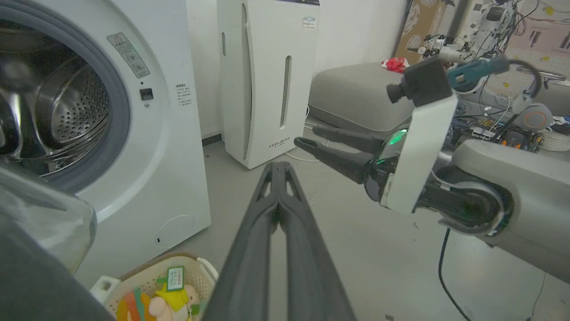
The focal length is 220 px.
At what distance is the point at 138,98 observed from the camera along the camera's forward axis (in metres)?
0.429

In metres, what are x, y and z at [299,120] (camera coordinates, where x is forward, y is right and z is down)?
(1.111, 0.083, -0.172)

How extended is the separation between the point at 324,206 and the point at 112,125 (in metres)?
0.747

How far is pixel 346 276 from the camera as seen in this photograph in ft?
2.139

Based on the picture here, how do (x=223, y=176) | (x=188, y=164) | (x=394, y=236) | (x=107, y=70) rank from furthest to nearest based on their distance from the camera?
1. (x=223, y=176)
2. (x=394, y=236)
3. (x=188, y=164)
4. (x=107, y=70)

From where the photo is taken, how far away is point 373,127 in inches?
54.11

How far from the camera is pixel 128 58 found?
0.387 metres

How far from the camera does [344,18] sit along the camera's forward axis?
59.15 inches

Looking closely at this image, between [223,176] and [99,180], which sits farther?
[223,176]

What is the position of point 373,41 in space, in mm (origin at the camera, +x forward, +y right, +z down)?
(1870, 795, -988)

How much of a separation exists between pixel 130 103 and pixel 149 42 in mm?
125

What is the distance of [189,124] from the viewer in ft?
1.679

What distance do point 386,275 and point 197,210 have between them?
2.019 feet

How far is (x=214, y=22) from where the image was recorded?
0.939 metres

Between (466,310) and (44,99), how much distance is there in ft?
4.378

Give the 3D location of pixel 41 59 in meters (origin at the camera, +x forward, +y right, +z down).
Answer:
(0.536, -0.636, -0.253)

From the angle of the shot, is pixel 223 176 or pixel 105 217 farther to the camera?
pixel 223 176

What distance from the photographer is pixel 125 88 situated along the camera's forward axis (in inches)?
16.12

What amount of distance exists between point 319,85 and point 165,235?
132.6cm

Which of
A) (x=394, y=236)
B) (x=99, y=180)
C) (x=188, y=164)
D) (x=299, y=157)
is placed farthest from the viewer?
(x=299, y=157)

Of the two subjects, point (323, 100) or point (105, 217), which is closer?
point (105, 217)

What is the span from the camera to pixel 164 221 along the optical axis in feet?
1.933

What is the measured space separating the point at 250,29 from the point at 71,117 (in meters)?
0.603
